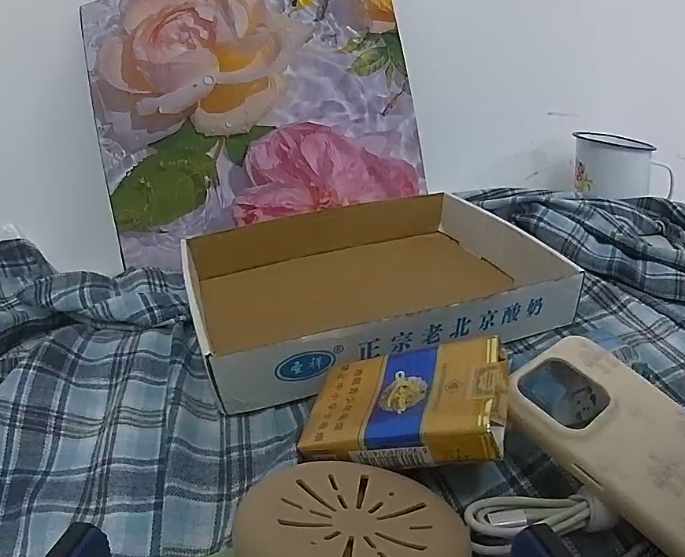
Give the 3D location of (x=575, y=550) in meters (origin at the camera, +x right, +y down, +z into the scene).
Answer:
(0.095, 0.100, 0.153)

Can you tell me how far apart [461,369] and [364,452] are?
0.05 meters

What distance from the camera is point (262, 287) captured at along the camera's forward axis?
1.229 ft

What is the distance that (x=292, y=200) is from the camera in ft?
1.47

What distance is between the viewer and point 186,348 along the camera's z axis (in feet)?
1.01

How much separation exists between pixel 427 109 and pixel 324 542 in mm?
503

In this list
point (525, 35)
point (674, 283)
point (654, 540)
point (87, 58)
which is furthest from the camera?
point (525, 35)

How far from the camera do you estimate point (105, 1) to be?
0.38m

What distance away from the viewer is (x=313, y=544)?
0.432ft

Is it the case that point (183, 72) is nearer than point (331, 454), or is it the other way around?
point (331, 454)

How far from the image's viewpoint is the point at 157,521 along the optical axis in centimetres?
18.4

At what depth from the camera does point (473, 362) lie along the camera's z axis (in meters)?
0.19

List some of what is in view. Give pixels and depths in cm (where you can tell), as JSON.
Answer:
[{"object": "cream phone case", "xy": [642, 462], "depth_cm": 15.6}, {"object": "open cardboard box", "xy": [375, 297], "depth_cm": 35.2}, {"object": "tan round vented disc", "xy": [351, 549], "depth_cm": 13.4}, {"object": "white cable", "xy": [568, 512]}, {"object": "white enamel mug", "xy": [615, 163], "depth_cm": 48.3}]

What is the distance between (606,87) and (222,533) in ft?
2.38

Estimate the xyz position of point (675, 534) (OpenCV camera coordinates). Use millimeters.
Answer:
(124, 83, 127)

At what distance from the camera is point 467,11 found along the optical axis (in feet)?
1.65

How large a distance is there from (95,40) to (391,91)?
28.7cm

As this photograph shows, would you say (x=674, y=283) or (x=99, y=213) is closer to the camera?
(x=674, y=283)
